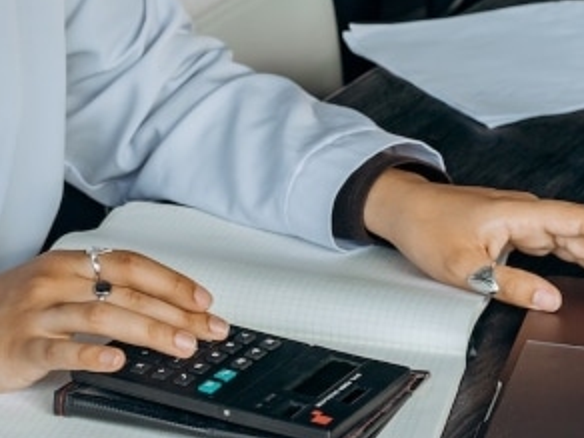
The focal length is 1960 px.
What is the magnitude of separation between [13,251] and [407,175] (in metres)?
0.32

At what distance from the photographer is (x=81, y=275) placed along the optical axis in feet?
3.60

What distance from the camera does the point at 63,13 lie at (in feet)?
4.77

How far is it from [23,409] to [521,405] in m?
0.27

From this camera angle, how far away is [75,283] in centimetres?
109

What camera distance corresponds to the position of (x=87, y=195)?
65.3 inches

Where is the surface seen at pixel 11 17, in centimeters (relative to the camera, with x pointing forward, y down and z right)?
(140, -15, -20)

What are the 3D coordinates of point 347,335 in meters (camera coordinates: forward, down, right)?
(1.14, 0.07, 0.03)

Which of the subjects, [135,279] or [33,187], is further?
[33,187]

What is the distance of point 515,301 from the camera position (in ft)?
3.92

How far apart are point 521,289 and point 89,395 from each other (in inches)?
11.6

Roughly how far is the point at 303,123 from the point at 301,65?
66 cm

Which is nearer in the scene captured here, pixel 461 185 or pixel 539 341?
pixel 539 341

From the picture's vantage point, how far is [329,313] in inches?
45.3

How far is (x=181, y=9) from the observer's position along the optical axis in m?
1.56

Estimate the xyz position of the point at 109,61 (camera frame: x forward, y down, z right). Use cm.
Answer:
(151, -12, -14)

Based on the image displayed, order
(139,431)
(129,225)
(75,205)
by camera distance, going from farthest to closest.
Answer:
(75,205), (129,225), (139,431)

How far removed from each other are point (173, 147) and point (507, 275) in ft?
1.12

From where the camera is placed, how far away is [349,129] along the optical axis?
4.58 ft

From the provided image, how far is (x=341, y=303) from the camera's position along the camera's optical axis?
1154 millimetres

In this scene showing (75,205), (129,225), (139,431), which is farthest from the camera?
(75,205)

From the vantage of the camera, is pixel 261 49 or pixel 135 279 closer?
pixel 135 279

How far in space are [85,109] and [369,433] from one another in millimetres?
572
